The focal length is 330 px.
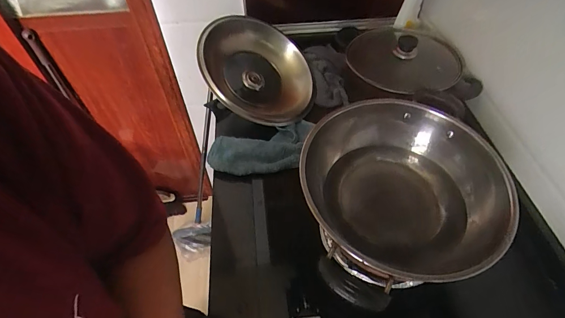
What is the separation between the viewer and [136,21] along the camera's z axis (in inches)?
37.20

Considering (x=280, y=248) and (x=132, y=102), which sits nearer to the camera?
(x=280, y=248)

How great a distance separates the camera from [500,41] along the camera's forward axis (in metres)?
0.84

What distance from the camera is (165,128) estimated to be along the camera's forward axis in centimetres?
122.4

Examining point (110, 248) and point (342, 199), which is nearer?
point (110, 248)

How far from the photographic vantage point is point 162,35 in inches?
38.72

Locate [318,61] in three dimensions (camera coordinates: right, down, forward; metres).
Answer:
(0.095, -0.257, 0.869)

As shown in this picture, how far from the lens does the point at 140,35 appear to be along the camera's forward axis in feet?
3.19

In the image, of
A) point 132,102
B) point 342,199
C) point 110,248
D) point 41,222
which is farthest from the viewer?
point 132,102

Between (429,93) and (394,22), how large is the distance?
397 millimetres

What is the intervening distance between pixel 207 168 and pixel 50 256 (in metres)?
1.32

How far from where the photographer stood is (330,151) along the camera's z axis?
1.921ft

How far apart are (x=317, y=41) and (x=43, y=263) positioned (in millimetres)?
839

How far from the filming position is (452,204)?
52.5 centimetres

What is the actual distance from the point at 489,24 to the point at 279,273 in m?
0.82

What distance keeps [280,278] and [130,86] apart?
784mm

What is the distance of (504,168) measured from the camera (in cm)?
45.5

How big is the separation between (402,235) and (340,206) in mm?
108

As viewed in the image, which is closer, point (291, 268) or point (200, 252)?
point (291, 268)

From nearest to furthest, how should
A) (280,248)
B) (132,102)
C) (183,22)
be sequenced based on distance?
(280,248) → (183,22) → (132,102)

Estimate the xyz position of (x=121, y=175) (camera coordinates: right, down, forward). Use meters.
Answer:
(-0.135, 0.014, 0.276)

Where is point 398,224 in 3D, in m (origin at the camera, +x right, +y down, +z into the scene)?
(0.190, 0.108, 0.538)

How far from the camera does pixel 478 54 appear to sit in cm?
88.8
